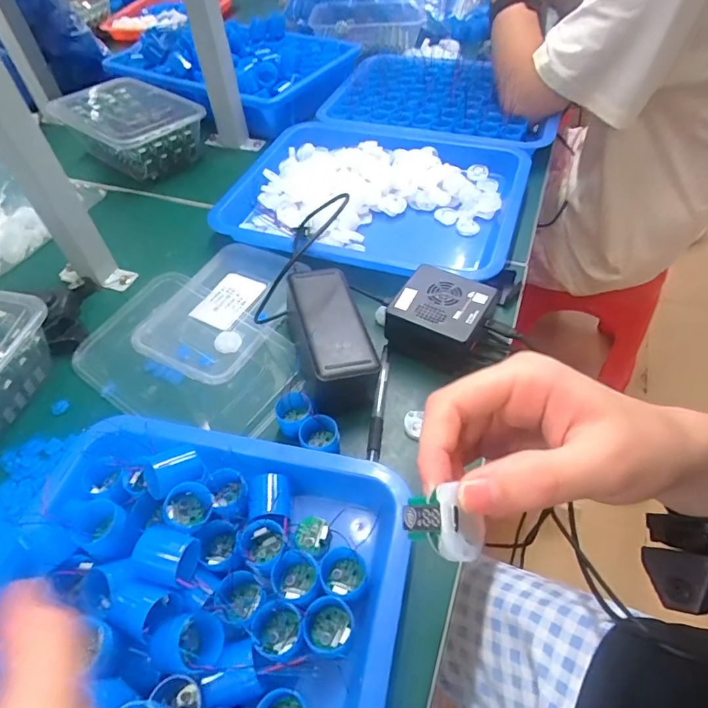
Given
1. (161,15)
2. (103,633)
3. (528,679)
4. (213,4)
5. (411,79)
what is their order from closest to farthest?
(103,633)
(528,679)
(213,4)
(411,79)
(161,15)

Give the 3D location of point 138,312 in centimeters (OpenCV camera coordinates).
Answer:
(-21.7, -4.2, 48.0)

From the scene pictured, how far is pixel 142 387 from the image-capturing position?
0.425 metres

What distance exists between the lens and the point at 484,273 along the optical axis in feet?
1.492

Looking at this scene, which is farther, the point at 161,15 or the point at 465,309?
the point at 161,15

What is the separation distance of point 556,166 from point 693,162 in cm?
25.2

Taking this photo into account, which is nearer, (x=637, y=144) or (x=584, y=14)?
(x=584, y=14)

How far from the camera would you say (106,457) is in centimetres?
35.9

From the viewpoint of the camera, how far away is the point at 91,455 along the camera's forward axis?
0.362m

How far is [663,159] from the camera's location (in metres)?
0.710

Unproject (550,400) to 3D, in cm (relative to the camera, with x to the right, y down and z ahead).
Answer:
(7.7, 1.8, 18.8)

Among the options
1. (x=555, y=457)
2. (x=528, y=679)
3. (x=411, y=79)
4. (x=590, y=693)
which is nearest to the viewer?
(x=555, y=457)

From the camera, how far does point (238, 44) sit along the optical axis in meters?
0.785

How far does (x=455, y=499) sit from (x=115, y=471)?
28.3cm

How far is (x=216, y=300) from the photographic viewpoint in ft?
1.596

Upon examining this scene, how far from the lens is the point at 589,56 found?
58.0cm

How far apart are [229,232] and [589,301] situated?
2.497 feet

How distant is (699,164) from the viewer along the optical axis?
72.0 cm

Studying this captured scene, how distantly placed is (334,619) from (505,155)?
22.04 inches

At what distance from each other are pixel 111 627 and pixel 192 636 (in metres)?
0.046

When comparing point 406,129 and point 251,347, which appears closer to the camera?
point 251,347

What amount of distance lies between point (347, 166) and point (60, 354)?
397 mm

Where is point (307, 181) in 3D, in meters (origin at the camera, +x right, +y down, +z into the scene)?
(-0.056, -0.210, 0.582)
